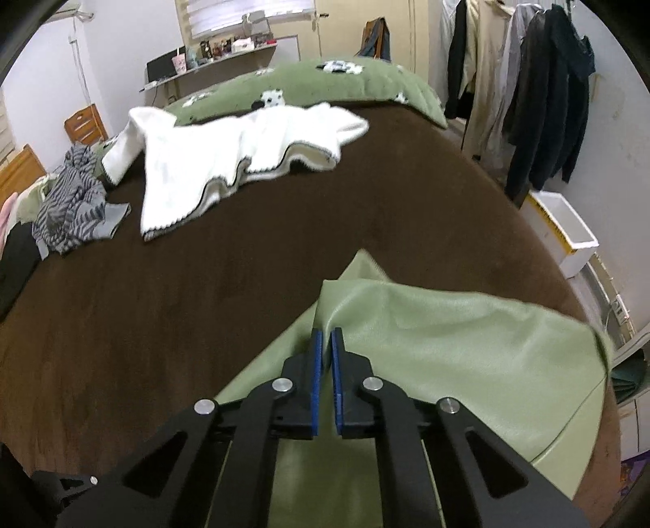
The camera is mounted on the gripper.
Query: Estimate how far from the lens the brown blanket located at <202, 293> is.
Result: 271 millimeters
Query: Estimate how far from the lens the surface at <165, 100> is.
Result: 1317 millimeters
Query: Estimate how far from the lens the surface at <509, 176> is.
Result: 679 millimeters
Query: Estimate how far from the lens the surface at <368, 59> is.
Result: 571 millimeters
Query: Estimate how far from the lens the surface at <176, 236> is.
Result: 342 millimeters
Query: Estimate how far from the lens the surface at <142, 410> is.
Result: 180 millimeters
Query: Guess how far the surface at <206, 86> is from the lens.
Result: 1399 millimeters
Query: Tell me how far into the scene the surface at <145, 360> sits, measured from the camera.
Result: 217 millimeters
